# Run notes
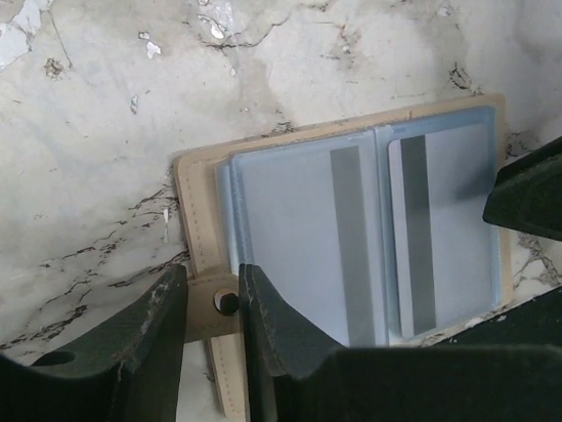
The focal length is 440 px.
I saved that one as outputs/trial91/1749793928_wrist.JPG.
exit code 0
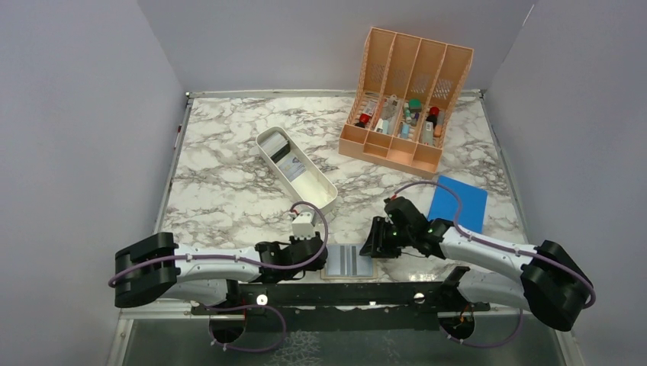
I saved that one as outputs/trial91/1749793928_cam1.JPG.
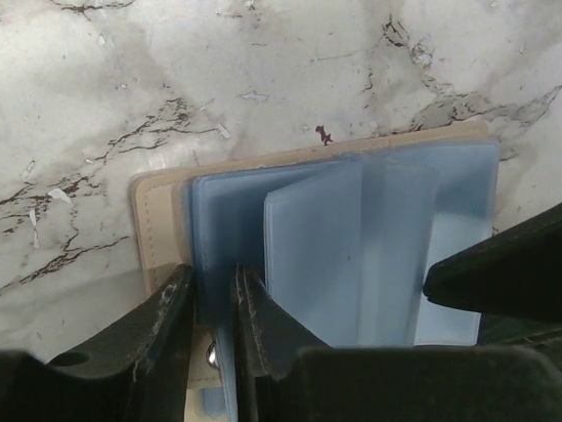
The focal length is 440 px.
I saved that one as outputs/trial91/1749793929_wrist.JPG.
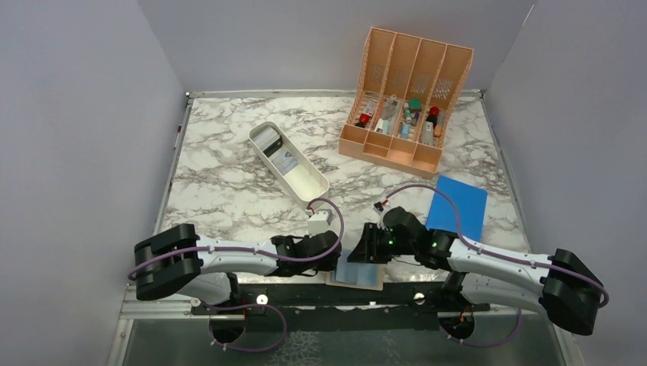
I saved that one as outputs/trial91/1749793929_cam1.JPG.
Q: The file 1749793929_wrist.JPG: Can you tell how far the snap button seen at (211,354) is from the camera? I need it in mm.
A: It's 160 mm away.
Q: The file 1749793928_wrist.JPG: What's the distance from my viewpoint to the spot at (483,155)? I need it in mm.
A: It's 206 mm away.
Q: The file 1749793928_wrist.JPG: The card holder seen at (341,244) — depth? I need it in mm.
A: 175 mm or so.
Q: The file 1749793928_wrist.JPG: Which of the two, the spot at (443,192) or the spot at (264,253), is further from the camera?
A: The spot at (443,192) sits farther back.
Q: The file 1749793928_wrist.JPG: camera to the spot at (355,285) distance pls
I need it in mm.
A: Roughly 181 mm.
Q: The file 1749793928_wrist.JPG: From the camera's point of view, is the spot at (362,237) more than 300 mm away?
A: No.
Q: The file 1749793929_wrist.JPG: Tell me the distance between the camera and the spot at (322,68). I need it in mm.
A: The spot at (322,68) sits about 159 mm away.
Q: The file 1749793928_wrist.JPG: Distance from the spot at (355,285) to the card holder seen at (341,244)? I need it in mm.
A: Best guess: 19 mm.
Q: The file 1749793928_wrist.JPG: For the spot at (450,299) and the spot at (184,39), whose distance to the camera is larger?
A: I think the spot at (450,299).
